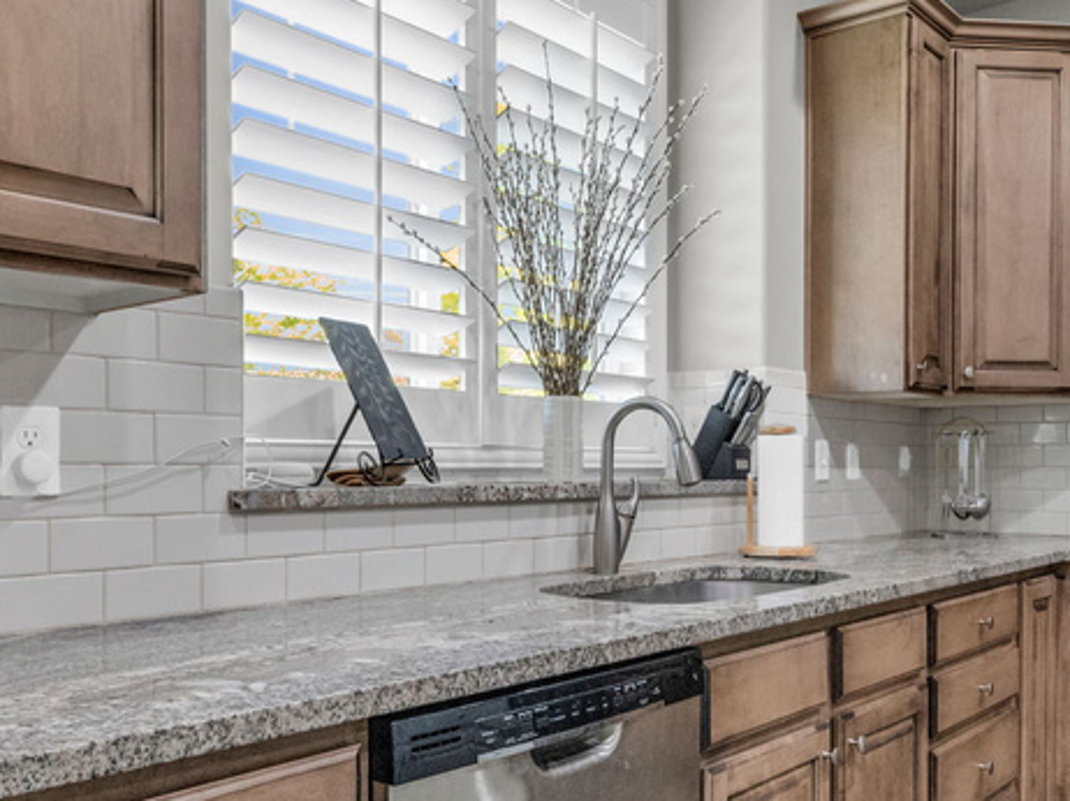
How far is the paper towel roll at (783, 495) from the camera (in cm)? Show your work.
Opposite edges: (779, 425), (781, 550)
Physical size ≈ 31.5 cm
Apparent size = √((781 − 779)² + (550 − 425)²) = 125 px
Focal length ≈ 1090 px
Depth = focal length × physical size ÷ apparent size = 1090 × 31.5 ÷ 125 = 274.7 cm
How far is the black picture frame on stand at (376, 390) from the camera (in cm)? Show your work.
Opposite edges: (321, 319), (321, 483)
Physical size ≈ 30.7 cm
Apparent size = 483 − 319 = 164 px
Depth = focal length × physical size ÷ apparent size = 1090 × 30.7 ÷ 164 = 204.0 cm
